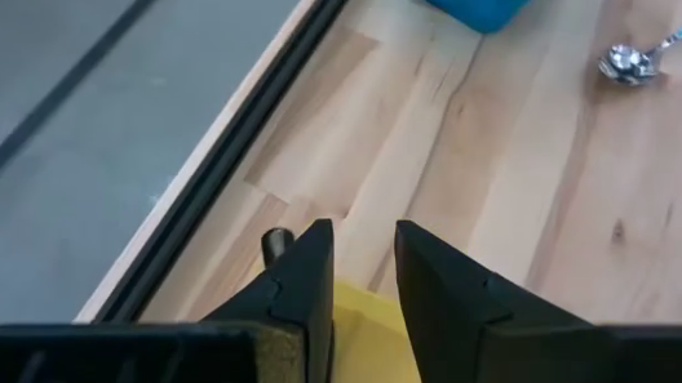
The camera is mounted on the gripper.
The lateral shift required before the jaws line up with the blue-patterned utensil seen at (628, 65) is 9.1 inches to the right.
